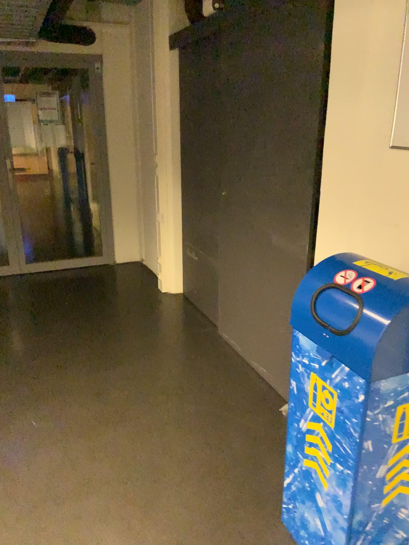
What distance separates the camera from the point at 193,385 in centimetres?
270

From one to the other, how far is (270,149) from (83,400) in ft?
5.66

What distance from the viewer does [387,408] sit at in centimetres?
123

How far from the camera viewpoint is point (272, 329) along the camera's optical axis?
102 inches

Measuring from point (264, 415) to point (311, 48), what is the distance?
1.81 meters

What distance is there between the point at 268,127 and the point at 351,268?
123 centimetres

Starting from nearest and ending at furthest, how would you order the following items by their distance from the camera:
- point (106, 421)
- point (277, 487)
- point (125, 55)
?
point (277, 487) → point (106, 421) → point (125, 55)

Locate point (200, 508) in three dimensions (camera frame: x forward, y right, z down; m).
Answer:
(1.84, -0.01, 0.99)

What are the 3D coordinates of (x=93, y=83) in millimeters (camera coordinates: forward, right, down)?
(4582, -1111, -1856)

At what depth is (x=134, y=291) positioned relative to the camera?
4211 millimetres

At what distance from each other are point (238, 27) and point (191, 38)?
77 centimetres

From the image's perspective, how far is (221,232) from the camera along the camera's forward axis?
313 cm

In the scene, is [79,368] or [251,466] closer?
[251,466]

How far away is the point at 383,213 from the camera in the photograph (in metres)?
1.65

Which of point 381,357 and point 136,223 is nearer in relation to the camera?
point 381,357

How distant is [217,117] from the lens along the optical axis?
2.98 m

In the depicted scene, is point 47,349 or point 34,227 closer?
point 47,349

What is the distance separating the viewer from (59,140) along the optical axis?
452 centimetres

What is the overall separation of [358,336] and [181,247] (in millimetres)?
2915

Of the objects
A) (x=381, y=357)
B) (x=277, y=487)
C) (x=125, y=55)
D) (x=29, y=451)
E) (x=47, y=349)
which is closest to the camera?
(x=381, y=357)

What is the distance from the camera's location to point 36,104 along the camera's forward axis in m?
4.30

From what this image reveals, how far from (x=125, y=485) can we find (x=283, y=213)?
149 centimetres

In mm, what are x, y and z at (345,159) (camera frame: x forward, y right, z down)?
(1769, 552, -417)
